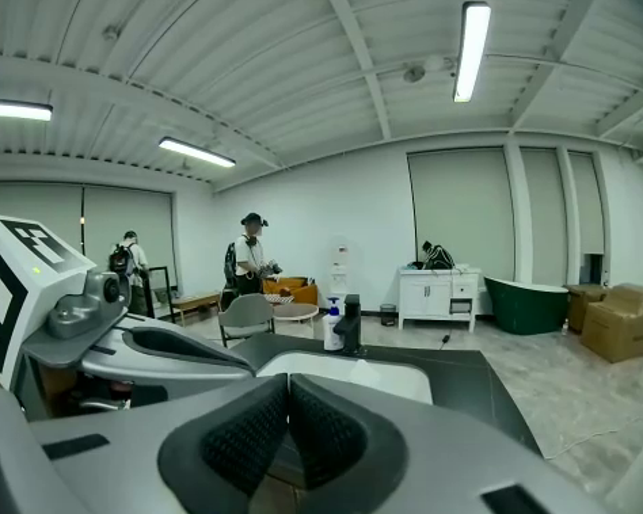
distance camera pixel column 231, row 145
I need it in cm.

It's 265 cm away.

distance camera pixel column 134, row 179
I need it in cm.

It's 271 cm away.

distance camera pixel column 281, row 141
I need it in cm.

It's 313 cm away.

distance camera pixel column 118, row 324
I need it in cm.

It's 10 cm away.

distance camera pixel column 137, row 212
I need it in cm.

It's 288 cm away.

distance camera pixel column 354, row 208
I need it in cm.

It's 337 cm away.

